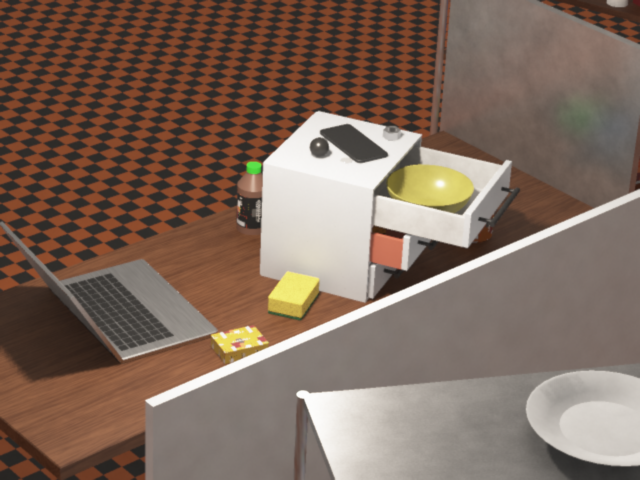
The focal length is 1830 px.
Q1. What distance separates the sponge at x=293, y=296 from the phone at x=353, y=143 (meters)?
A1. Roughly 0.34 meters.

Q2. If I'm looking through this camera, how far away is the bowl at x=430, y=187 (meters)?
A2. Close to 3.66 meters.

Q3. Distance of the phone at x=353, y=143 from the lens (meters)?
A3. 3.66 meters or so.

Q4. Distance between the box at x=238, y=344 and the bowl at x=430, y=187 please
(Unit: meters)
A4. roughly 0.53 meters

